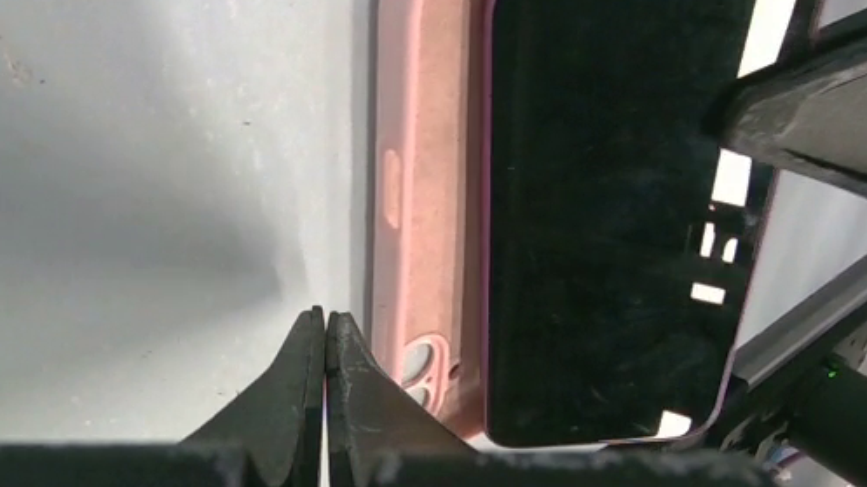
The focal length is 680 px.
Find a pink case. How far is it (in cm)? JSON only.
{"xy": [428, 25], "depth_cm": 14.6}
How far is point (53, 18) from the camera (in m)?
0.107
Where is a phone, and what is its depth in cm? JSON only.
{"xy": [623, 222], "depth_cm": 17.2}
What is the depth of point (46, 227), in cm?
12.1
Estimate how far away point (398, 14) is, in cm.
13.6
